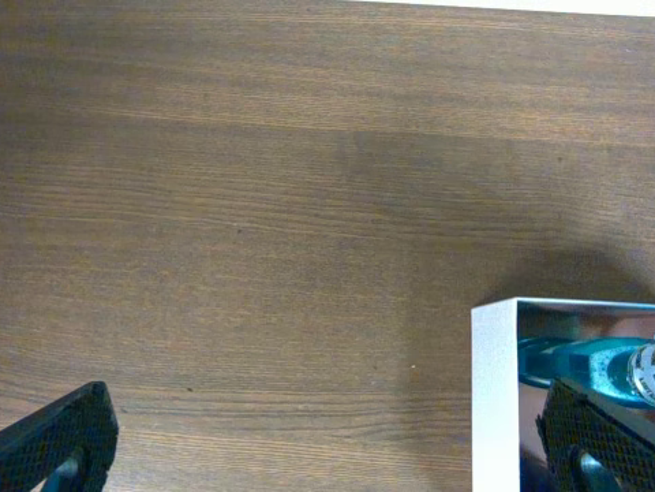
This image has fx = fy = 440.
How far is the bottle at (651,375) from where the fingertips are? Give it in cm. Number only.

21.0

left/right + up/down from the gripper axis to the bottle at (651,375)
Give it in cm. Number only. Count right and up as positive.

(16.3, -8.5)

